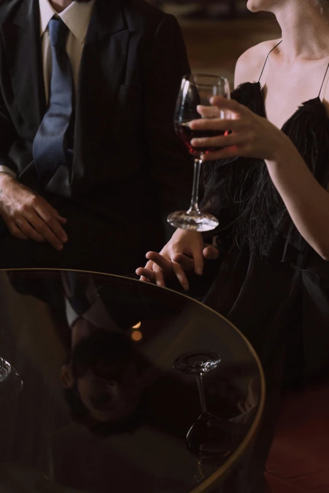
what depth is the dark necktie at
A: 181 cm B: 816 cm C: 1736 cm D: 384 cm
A
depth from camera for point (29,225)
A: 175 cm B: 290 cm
A
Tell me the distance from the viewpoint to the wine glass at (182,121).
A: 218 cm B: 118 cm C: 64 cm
B
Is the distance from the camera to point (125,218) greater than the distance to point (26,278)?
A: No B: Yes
B
